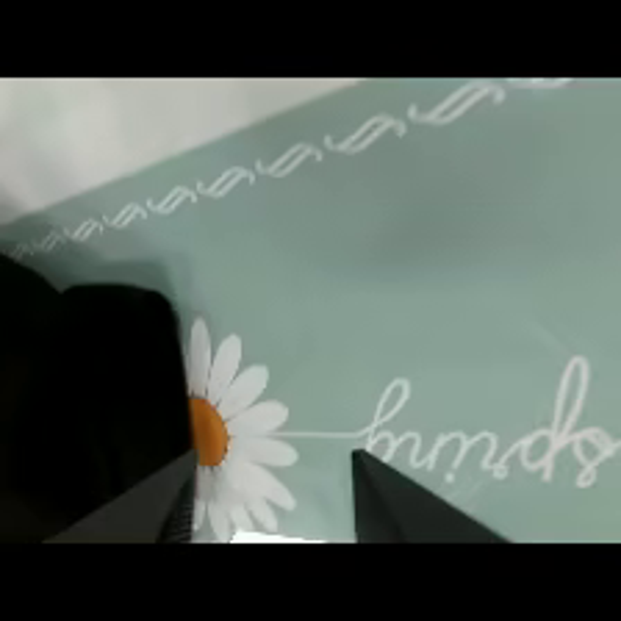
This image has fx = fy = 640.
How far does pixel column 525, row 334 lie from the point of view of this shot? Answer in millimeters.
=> Depth: 216 mm.
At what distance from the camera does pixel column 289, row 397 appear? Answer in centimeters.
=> The depth is 28.8 cm.
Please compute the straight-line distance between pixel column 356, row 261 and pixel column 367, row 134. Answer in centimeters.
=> The distance is about 4.8 cm.
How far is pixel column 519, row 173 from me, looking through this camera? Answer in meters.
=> Pixel column 519, row 173 sits about 0.204 m away.
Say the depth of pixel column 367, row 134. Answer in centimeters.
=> The camera is 23.2 cm from pixel column 367, row 134.
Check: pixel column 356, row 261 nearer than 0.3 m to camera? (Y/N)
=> Y
